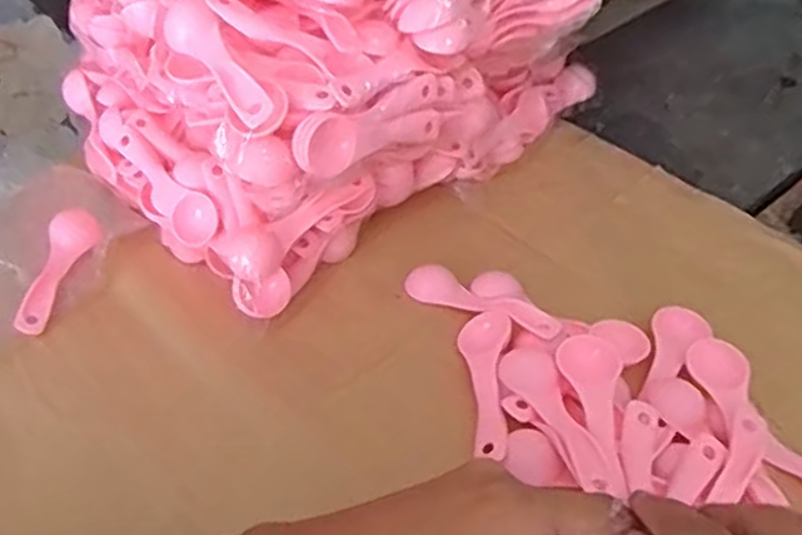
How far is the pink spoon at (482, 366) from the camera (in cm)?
46.5
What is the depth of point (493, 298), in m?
0.506
